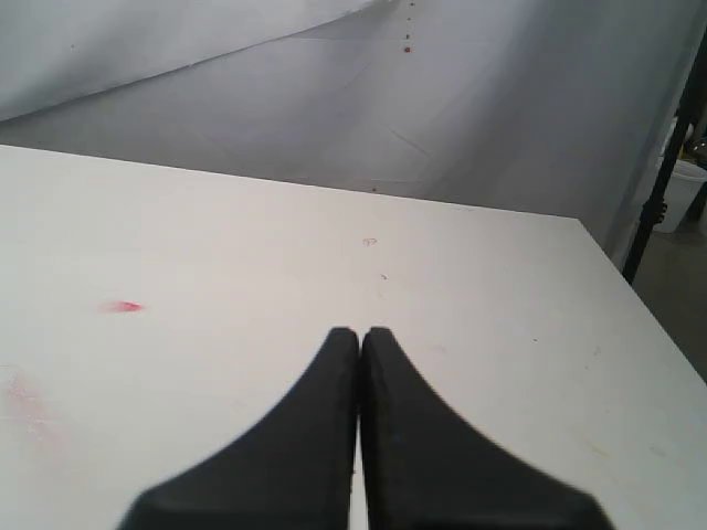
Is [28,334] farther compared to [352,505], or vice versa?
[28,334]

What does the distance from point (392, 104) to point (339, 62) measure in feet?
0.375

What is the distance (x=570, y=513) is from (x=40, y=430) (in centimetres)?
35.9

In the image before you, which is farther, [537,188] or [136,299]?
[537,188]

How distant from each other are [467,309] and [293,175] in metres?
0.575

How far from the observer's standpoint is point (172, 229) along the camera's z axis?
0.558 meters

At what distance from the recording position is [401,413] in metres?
0.080

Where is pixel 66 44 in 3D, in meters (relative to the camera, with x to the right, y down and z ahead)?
(-0.461, -0.322, 0.889)

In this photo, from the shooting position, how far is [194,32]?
2.902 feet

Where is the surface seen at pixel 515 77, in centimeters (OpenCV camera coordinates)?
(27.6, -28.1, 92.9)

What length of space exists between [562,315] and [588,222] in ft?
1.992

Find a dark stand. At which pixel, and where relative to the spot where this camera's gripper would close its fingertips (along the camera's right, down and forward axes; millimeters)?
[663, 177], offset (551, -152, 856)

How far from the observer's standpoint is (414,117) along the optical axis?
0.955 metres

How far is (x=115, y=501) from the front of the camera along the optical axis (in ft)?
0.977

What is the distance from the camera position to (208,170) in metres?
0.996

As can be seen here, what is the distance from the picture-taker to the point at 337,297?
1.619ft

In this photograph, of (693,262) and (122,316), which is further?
(693,262)

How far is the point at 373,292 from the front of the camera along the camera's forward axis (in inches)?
20.07
